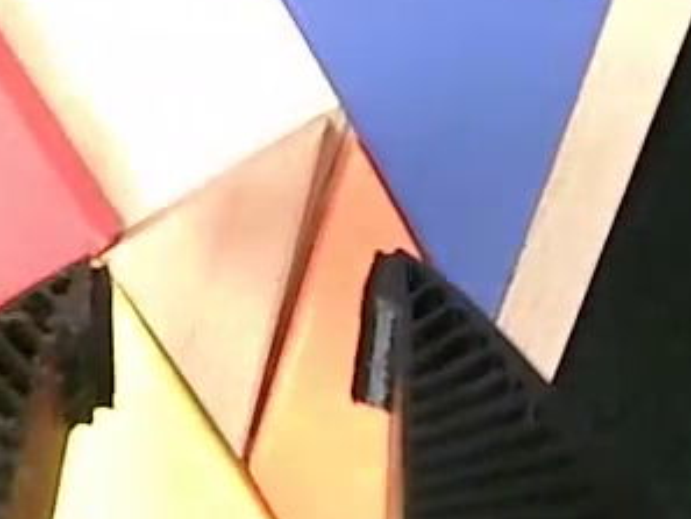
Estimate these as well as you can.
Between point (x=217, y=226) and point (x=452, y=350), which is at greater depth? point (x=217, y=226)
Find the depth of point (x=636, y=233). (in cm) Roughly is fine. 15 cm
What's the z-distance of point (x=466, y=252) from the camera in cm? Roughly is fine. 15 cm
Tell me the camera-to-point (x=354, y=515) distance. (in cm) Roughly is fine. 16 cm
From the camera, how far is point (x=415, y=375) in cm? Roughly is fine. 11 cm
